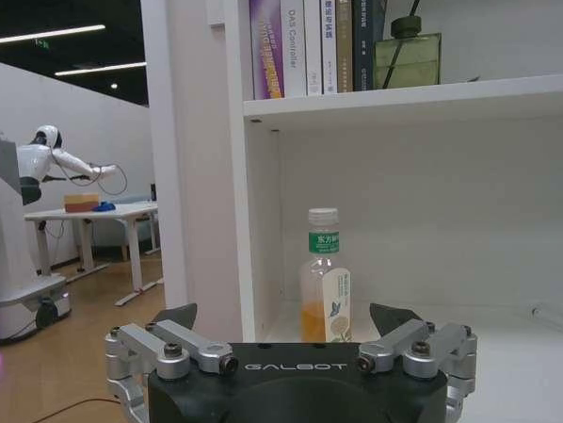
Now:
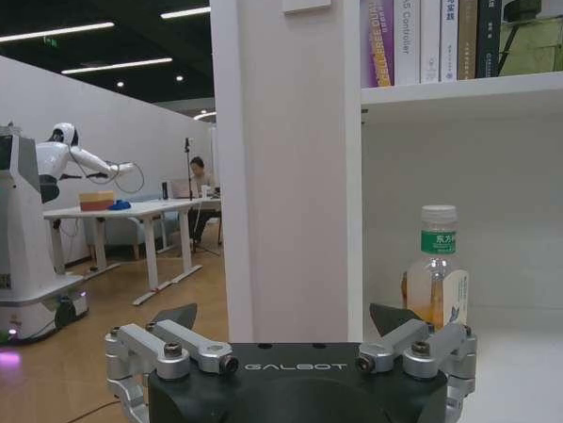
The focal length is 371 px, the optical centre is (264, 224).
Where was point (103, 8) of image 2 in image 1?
[93, 10]
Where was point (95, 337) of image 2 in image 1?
[77, 338]
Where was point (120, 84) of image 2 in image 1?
[113, 86]
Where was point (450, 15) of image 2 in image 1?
[329, 33]
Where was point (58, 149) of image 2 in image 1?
[40, 151]
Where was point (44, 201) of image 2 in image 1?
[26, 202]
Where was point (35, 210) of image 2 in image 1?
[16, 212]
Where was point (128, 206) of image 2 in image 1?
[113, 208]
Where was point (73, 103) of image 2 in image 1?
[62, 105]
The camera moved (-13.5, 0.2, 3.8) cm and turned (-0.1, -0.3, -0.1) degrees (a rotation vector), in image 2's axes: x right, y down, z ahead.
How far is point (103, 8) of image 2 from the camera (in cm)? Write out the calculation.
Match in image 1: (93, 10)
Lens distortion: small
Without the rotation = (93, 10) rotated by (0.1, 0.3, 0.1) degrees = (96, 9)
Parallax in x = 96 - 103 = -7 px, too small to triangulate
Estimated depth ≈ 560.5 cm
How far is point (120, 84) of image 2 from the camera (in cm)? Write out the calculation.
Match in image 1: (113, 86)
Lens distortion: small
Without the rotation = (113, 86) rotated by (0.1, 0.3, 0.1) degrees = (115, 85)
Parallax in x = 115 - 120 = -5 px, too small to triangulate
Estimated depth ≈ 680.6 cm
